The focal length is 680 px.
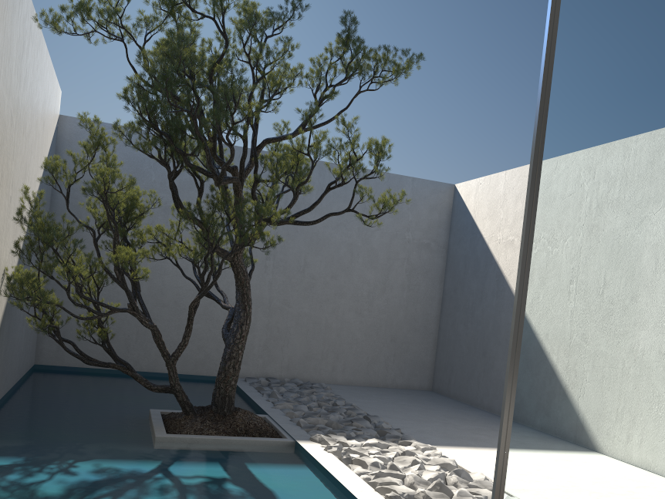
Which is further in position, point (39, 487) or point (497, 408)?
point (497, 408)

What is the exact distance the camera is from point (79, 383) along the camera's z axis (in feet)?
22.4

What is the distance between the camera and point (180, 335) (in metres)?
7.99

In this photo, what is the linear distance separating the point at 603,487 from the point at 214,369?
5932mm

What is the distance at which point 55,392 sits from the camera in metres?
6.16

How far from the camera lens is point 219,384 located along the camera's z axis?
5.14 metres

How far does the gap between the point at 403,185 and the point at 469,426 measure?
3590 mm

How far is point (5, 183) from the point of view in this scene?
189 inches

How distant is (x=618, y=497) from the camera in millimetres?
2773

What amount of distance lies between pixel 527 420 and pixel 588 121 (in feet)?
4.02

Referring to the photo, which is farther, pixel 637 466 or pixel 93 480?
pixel 93 480

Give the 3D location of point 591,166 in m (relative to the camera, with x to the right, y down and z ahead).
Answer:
(1.05, -0.33, 2.78)

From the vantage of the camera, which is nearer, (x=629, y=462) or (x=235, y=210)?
(x=629, y=462)

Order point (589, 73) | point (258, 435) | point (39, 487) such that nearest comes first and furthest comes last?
1. point (589, 73)
2. point (39, 487)
3. point (258, 435)

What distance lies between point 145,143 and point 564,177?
260 centimetres

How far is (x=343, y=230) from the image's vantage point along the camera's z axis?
864 centimetres

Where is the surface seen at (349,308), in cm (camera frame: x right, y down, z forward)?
(22, 74, 862)

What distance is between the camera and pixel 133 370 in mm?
5135

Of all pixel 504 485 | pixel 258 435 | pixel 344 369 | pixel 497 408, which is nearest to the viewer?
pixel 504 485

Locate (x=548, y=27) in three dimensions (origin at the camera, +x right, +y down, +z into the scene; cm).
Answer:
(84, -86, 272)

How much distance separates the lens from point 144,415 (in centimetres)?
556

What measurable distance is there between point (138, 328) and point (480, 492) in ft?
16.6

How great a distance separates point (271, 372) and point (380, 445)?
3.50m
